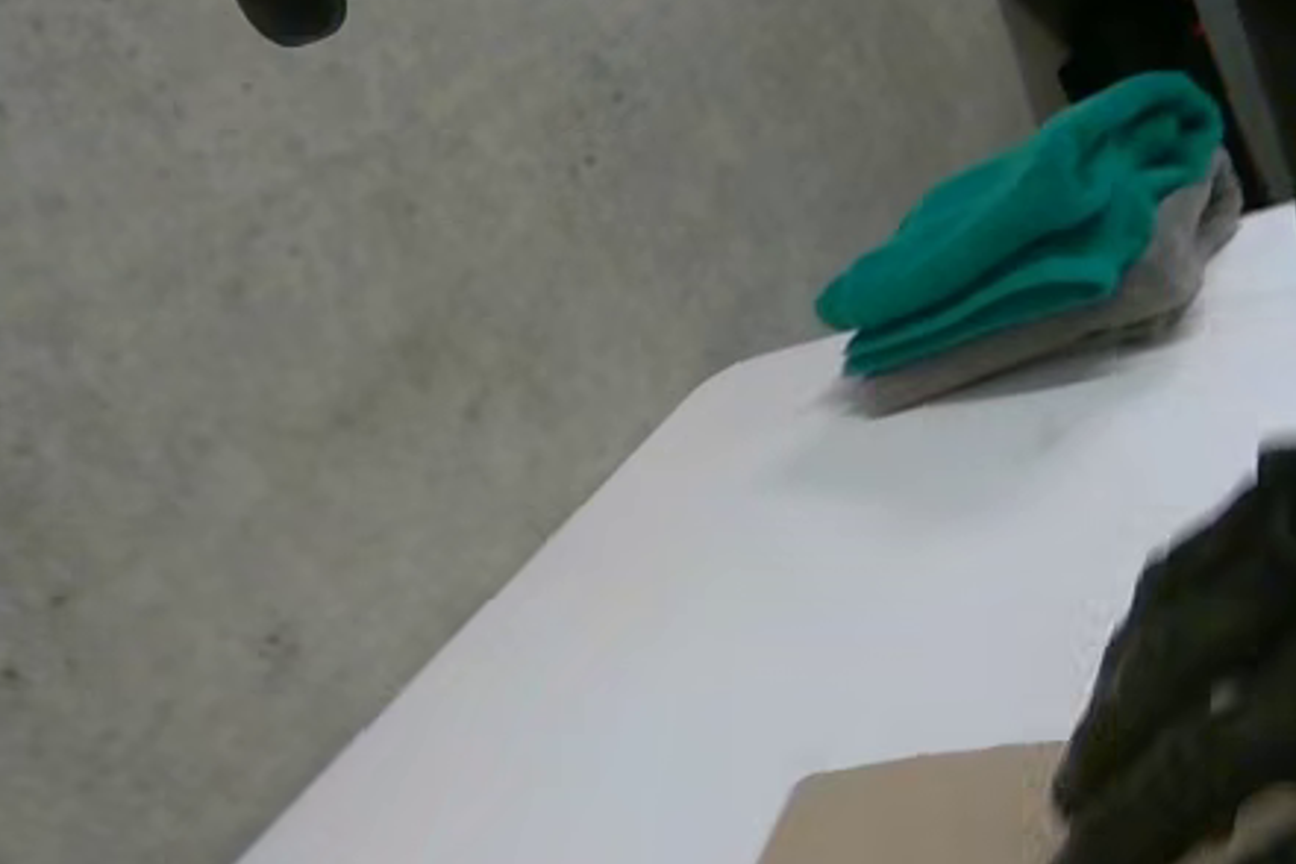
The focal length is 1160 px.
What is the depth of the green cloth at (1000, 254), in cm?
67.1
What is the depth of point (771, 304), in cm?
109.7
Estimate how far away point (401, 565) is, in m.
0.726
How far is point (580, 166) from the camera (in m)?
0.944
